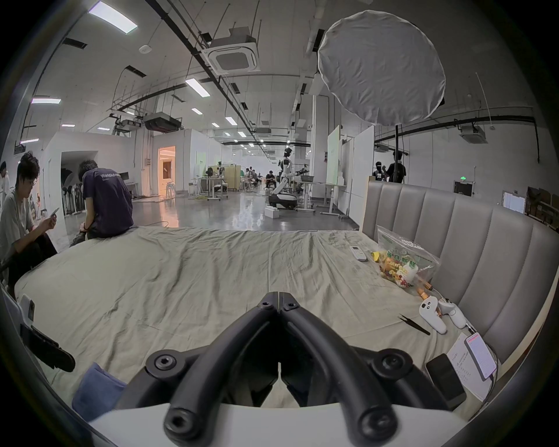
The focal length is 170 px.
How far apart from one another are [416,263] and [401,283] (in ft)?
0.324

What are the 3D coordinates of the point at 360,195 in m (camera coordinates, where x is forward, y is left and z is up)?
(2.768, -1.472, 0.511)

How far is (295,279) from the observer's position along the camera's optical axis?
0.542 meters

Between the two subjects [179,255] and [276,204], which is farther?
[276,204]

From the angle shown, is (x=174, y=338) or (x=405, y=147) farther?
(x=405, y=147)

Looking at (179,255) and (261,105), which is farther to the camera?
(261,105)

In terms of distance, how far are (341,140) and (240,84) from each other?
5.036 m

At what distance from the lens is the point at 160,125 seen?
475.0cm

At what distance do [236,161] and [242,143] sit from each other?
0.878 meters

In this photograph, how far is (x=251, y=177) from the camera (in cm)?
663.1

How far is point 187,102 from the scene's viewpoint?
5130 mm

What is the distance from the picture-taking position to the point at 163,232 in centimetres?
89.0

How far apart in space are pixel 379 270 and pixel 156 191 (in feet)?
26.601

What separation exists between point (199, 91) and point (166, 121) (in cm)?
268.1

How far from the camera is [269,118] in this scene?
21.821ft

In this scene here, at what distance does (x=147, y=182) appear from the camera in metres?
5.598

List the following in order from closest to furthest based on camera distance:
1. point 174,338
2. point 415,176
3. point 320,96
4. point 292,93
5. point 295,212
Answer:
point 174,338
point 295,212
point 320,96
point 292,93
point 415,176

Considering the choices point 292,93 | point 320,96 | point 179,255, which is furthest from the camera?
point 292,93

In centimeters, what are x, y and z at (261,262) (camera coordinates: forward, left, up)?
(63.9, 7.1, -15.6)

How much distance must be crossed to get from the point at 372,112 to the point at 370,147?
1.666 meters

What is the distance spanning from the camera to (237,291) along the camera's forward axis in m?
0.462

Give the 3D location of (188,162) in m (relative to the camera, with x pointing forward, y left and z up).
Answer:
(5.925, 3.798, 2.550)

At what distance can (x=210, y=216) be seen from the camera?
3.383 meters
